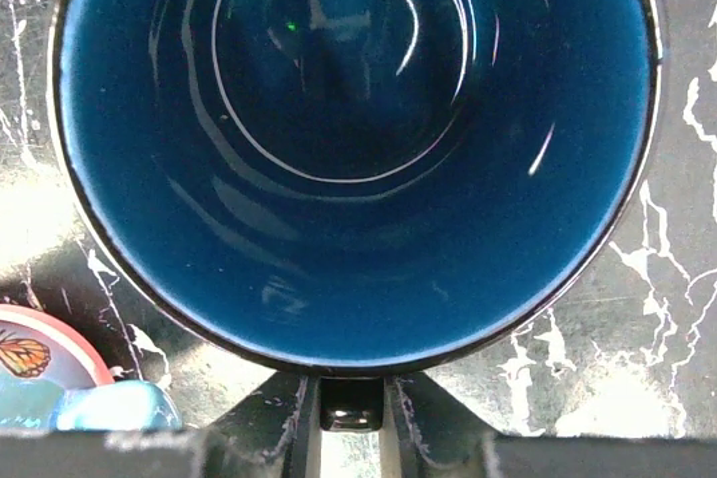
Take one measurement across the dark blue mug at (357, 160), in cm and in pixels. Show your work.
Physical span ≈ 9.9 cm
Edge pixels: (63, 160), (642, 160)
Span in the image = 642 − 63 = 579 px
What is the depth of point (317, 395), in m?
0.098
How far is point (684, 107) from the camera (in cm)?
15.8
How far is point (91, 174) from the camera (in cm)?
8.9
